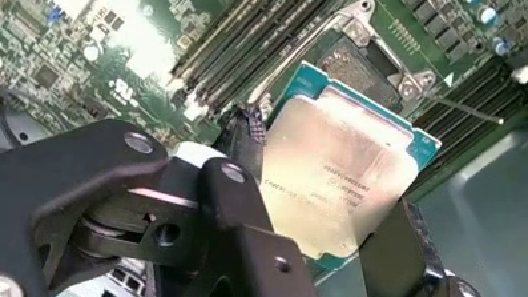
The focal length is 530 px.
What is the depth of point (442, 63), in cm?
30.5
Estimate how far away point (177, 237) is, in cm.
10.9
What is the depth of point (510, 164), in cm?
31.7
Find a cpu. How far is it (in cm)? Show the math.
Position in the image: (338, 167)
Endpoints: (267, 132), (390, 210)
Apparent span = sqrt((390 - 267)^2 + (210 - 132)^2) = 146 px
Physical span: about 4.3 cm
Distance = focal length * physical span / apparent span = 530 * 4.3 / 146 = 15.6 cm
